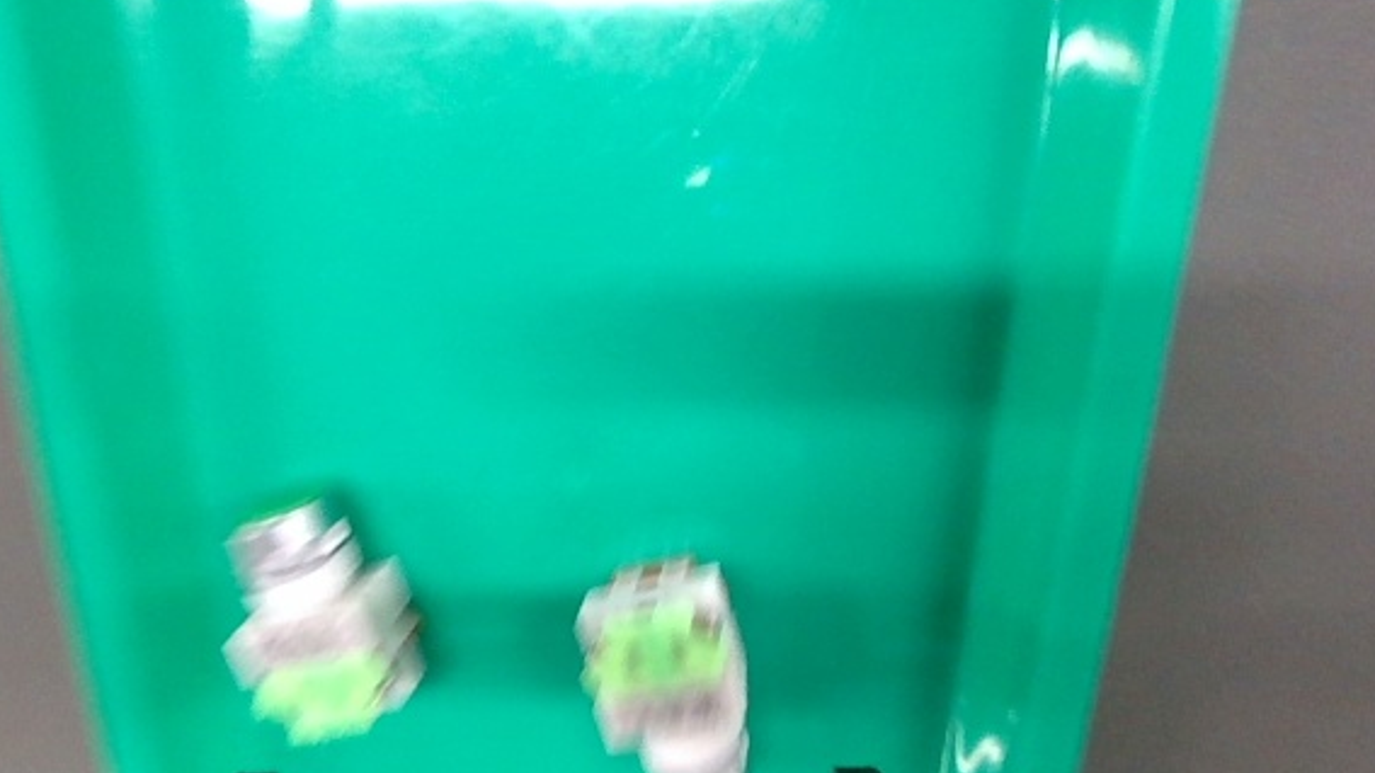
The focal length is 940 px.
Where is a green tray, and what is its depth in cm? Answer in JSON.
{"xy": [590, 226], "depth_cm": 22.9}
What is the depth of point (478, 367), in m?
0.244
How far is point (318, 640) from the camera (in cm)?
24.4
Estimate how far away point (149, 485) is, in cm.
25.0
